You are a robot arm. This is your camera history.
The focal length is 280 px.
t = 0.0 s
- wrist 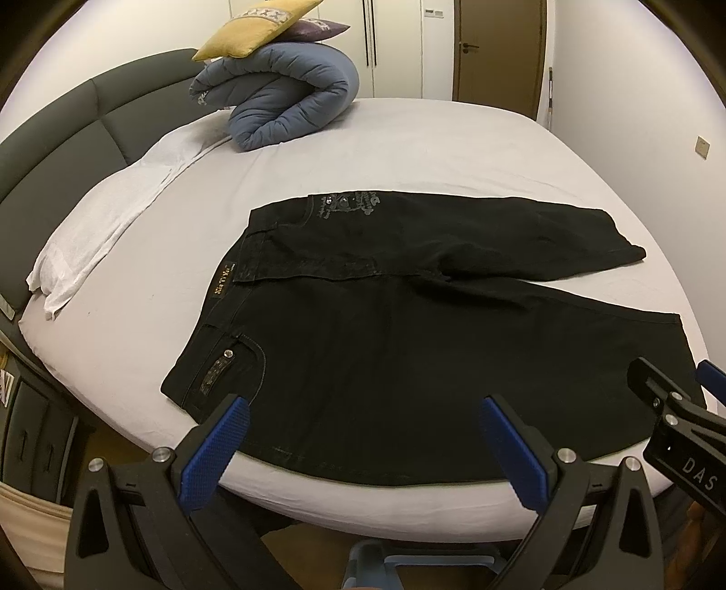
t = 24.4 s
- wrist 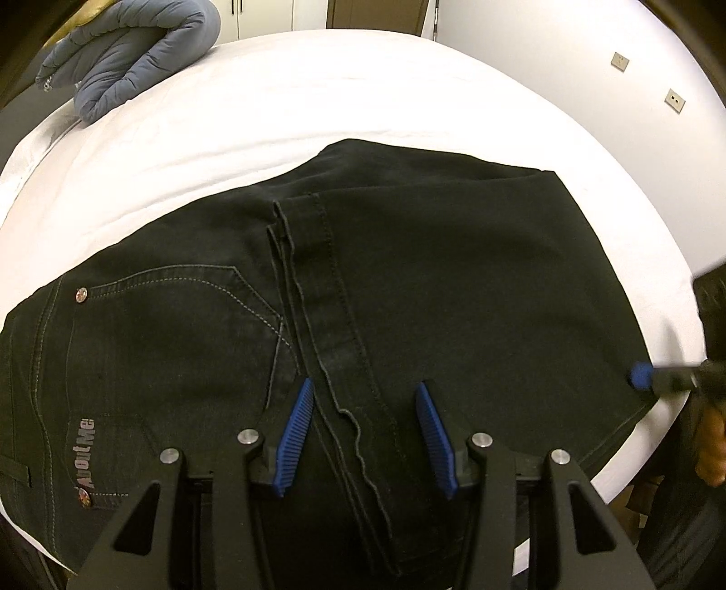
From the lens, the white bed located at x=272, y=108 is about 24.7 centimeters away.
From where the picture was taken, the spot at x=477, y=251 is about 15.0 centimeters away.
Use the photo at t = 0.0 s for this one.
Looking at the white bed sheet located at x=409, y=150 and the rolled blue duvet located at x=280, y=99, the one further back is the rolled blue duvet.
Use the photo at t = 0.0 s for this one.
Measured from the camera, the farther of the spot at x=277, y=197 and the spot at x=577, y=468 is the spot at x=277, y=197.
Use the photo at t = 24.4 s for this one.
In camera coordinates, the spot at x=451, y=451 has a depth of 7.0 centimeters.
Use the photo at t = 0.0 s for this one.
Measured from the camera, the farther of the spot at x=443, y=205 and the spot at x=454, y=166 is the spot at x=454, y=166.
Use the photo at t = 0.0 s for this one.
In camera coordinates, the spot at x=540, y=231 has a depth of 38.0 centimeters.
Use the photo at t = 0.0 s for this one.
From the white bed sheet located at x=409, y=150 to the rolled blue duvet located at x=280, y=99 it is 59.5 centimeters.
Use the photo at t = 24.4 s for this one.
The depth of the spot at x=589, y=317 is 14.3 centimeters.
